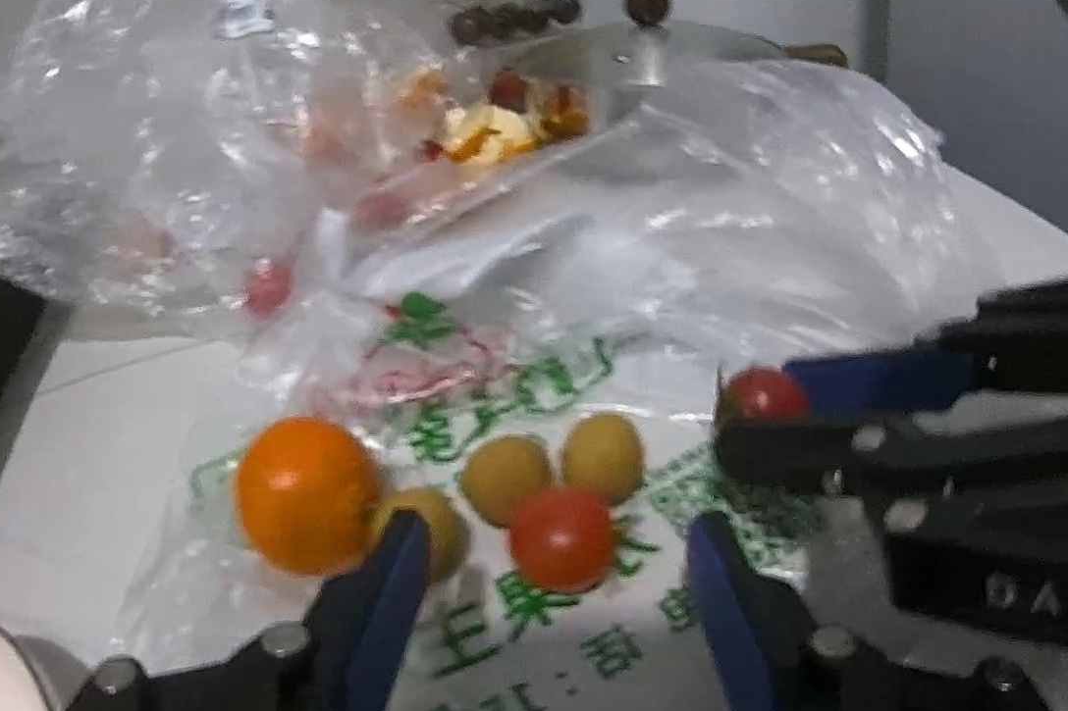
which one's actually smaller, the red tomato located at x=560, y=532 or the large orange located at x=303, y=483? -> red tomato
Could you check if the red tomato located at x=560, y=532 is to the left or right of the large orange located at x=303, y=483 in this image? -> right
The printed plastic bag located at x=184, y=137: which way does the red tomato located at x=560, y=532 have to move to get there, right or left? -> left
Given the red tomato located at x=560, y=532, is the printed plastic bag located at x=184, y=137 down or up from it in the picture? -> up
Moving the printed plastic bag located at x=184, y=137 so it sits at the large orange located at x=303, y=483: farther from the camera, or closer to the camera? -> closer
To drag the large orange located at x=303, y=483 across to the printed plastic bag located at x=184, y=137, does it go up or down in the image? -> up
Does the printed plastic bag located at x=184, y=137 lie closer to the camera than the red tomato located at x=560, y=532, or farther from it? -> farther
